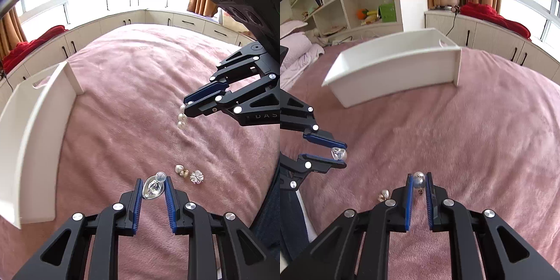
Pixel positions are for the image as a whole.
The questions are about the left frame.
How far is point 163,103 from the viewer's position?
9.78 inches

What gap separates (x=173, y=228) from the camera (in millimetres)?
63

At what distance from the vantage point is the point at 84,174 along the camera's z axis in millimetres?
200

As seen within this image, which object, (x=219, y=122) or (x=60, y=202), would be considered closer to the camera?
(x=60, y=202)

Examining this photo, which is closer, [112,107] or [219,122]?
[219,122]

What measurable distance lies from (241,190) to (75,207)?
274 mm

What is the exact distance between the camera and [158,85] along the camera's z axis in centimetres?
27.2

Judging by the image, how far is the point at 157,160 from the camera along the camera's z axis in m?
0.202

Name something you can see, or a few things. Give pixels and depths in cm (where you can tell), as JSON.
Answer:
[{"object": "white open box", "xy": [21, 138]}, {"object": "pink blanket", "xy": [128, 108], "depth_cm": 25.0}, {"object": "silver teardrop earring", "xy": [153, 187], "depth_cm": 11.3}]

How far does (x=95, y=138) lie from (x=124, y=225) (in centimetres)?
18.5

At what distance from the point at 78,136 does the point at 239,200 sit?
303 mm

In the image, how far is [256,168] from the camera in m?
0.159

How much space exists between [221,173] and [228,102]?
133 mm

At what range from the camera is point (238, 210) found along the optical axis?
142 millimetres

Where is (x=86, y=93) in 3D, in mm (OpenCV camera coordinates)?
(-126, -110, 282)

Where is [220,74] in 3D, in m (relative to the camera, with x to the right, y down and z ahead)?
(0.088, -0.076, 0.116)

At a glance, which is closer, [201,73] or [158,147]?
[158,147]

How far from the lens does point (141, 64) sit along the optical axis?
0.316m
